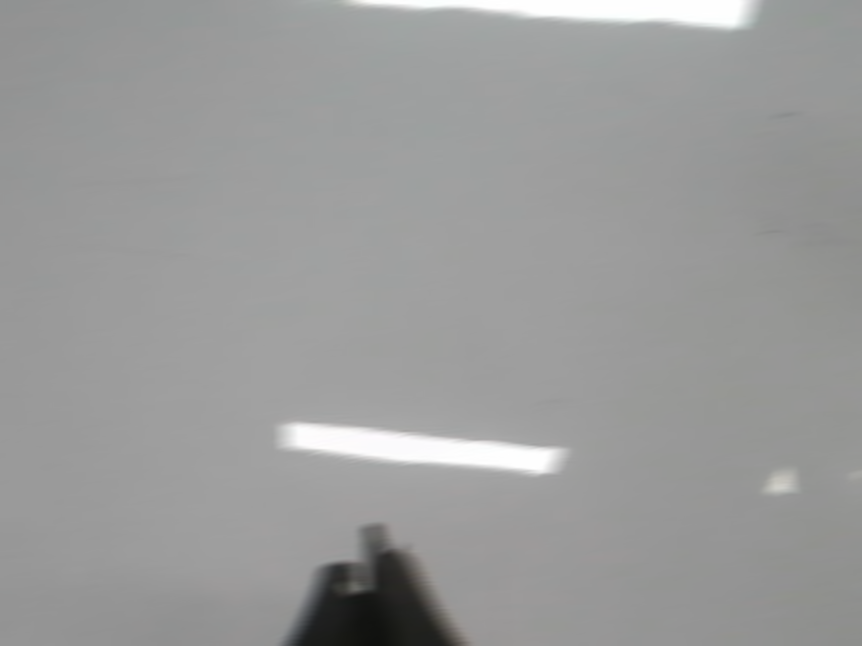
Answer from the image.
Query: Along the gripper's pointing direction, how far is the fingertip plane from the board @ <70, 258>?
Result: about 28.2 cm
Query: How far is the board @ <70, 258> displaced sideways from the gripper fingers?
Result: left 13.4 cm
